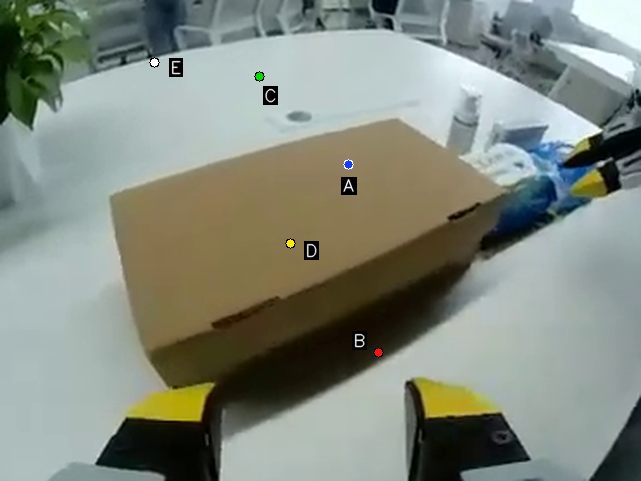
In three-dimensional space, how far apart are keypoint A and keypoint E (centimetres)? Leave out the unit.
81.6
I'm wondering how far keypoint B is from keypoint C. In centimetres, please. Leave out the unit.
63.8
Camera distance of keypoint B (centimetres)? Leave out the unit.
27.9
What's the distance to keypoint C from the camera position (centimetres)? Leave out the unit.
71.3
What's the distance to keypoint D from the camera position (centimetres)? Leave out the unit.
23.6
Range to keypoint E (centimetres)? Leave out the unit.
83.0
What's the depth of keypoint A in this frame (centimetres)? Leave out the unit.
30.5
